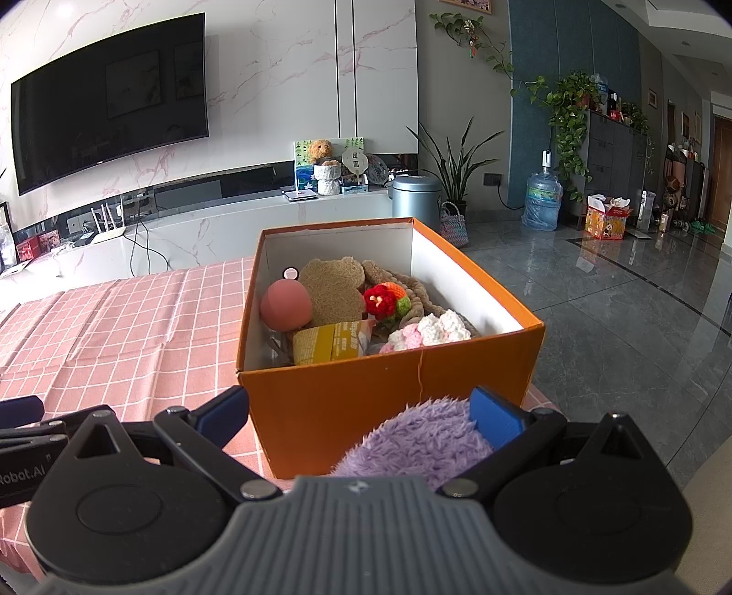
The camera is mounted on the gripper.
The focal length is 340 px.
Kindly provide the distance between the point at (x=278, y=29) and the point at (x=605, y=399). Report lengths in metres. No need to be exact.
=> 2.13 metres
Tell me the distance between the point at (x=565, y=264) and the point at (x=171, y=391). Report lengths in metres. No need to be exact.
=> 1.88 metres
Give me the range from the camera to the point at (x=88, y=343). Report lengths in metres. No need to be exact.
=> 0.41 metres
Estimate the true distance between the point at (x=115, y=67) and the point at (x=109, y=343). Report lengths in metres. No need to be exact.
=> 1.62 metres
